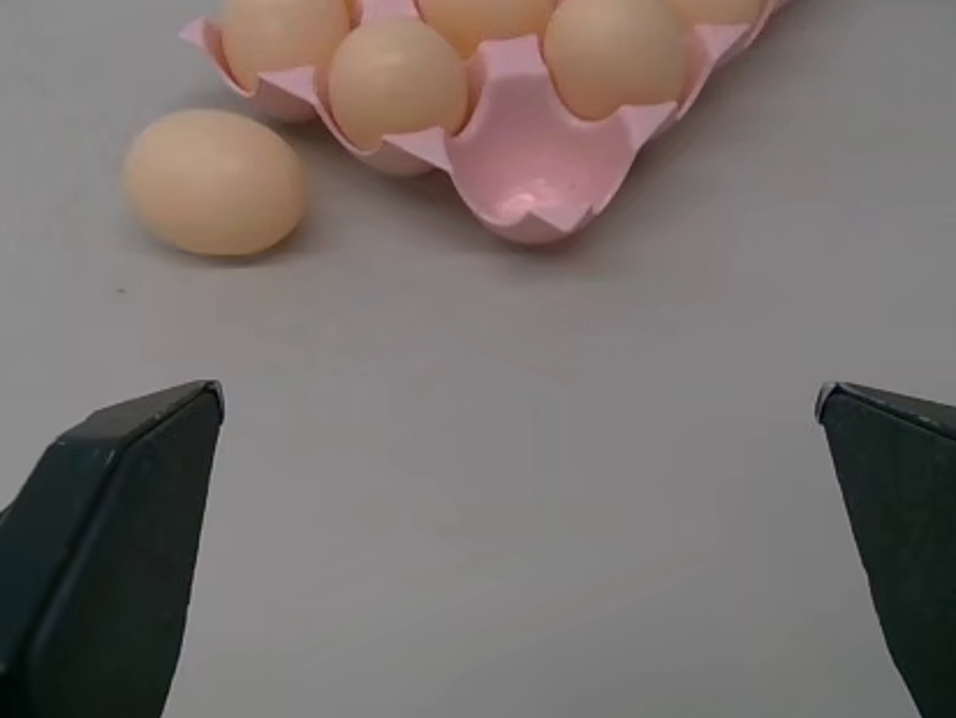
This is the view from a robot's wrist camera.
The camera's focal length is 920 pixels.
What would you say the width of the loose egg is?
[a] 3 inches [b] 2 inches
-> b
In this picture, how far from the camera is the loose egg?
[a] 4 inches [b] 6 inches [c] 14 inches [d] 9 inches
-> d
